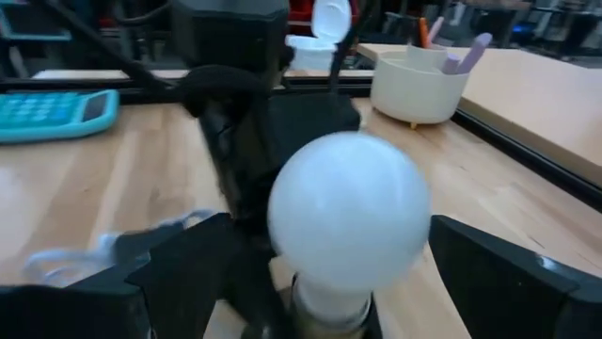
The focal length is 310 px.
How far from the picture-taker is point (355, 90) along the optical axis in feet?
1.820

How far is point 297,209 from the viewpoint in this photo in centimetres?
10.0

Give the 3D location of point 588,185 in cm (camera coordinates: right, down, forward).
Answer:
(34.1, 2.1, 35.4)

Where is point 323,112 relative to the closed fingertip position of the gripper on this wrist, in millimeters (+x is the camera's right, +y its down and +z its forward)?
(0, -45, 36)

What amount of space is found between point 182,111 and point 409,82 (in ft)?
1.106

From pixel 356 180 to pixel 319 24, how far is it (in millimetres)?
2302

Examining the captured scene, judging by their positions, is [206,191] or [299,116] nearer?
[299,116]

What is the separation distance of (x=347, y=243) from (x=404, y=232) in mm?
18

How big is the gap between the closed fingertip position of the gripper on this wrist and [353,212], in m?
0.017

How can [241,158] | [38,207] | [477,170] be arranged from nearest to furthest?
[241,158] < [38,207] < [477,170]

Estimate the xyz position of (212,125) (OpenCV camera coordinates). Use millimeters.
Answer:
(-58, -27, 195)

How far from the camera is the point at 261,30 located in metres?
0.143

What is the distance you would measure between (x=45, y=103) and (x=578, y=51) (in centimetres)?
508.5

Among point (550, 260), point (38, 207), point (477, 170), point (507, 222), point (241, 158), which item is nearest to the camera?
point (550, 260)

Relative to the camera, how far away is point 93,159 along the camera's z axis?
0.332 metres

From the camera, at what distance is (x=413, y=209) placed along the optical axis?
3.77 inches

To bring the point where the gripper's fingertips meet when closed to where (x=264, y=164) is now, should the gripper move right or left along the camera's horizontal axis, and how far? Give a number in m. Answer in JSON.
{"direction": "left", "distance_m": 0.028}

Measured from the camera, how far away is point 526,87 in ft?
2.228

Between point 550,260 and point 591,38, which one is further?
point 591,38

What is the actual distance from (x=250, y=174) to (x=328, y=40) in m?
2.081

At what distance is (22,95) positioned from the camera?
38.6cm

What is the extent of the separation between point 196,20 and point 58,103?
14.39 inches

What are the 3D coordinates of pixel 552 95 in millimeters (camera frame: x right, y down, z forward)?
(543, -154, 642)

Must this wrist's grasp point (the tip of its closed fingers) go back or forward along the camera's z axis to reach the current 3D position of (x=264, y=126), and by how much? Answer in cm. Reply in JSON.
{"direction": "forward", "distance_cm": 2.7}

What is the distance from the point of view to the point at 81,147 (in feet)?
1.141

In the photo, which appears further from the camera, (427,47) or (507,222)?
(427,47)

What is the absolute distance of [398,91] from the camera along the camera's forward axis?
0.450 meters
